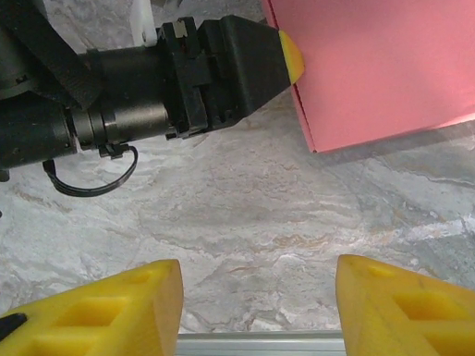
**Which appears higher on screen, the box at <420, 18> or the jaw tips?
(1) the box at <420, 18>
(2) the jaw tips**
(1) the box at <420, 18>

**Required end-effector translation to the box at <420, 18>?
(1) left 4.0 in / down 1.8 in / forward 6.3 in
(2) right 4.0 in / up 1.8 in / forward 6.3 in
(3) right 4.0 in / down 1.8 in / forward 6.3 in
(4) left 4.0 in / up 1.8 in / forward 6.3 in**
(2) right 4.0 in / up 1.8 in / forward 6.3 in

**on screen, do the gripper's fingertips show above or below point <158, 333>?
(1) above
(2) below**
(1) above

